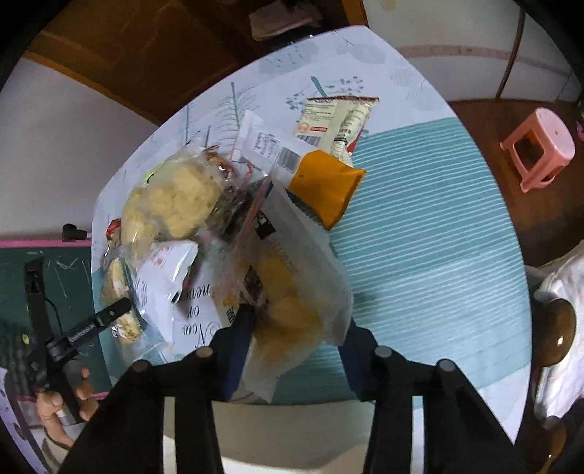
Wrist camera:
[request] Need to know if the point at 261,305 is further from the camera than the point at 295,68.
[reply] no
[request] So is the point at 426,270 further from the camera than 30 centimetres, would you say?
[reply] no
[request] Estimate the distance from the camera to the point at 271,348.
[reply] 11.3 centimetres
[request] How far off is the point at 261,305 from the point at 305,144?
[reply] 13.3 centimetres
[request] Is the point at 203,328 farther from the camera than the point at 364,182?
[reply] yes
